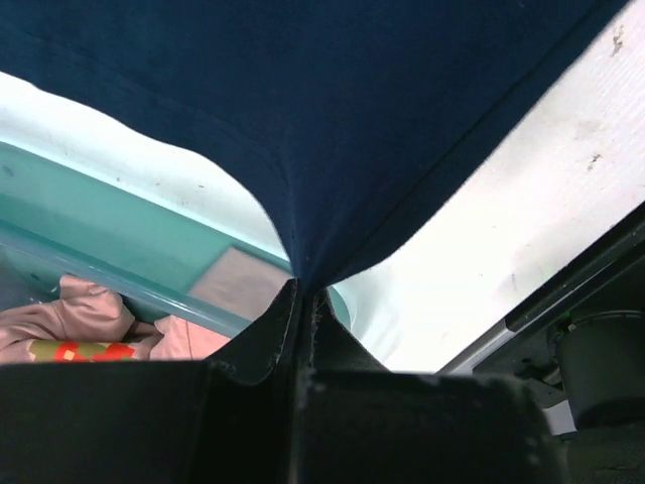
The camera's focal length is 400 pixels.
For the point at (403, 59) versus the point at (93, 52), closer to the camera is the point at (403, 59).
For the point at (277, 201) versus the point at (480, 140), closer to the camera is the point at (480, 140).
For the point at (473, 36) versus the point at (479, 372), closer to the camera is the point at (473, 36).
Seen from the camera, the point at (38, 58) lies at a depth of 209mm.
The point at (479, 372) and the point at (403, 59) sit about 245mm from each other.
